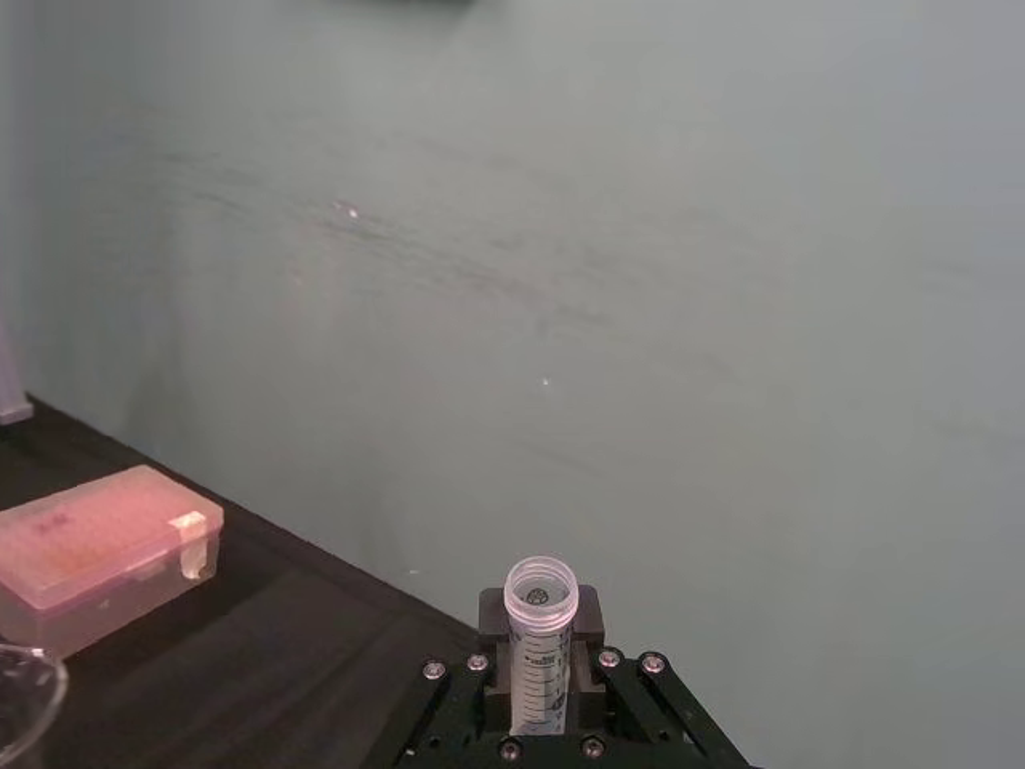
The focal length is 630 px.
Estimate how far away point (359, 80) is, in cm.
74.9
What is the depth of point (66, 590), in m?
0.335
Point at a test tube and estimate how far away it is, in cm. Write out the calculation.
Location: (542, 593)
Endpoints: (511, 645), (569, 645)
Span in the image = 569 - 511 = 58 px
True span: about 1.3 cm
Distance from the camera = focal length * true span / span in the image = 630 * 1.3 / 58 = 14.1 cm
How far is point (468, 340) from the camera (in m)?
0.771
